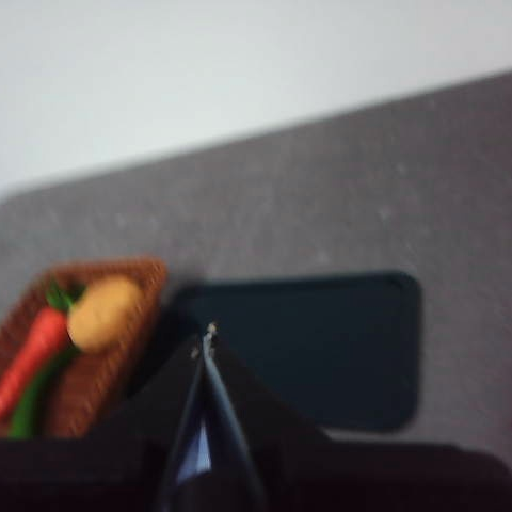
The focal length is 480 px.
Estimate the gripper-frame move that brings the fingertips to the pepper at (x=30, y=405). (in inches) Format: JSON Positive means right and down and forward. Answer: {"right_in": -6.6, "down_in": 9.2, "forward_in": 11.0}
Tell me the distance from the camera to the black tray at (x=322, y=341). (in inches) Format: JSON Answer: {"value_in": 17.2}
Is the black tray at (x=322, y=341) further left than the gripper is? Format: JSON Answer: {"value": false}
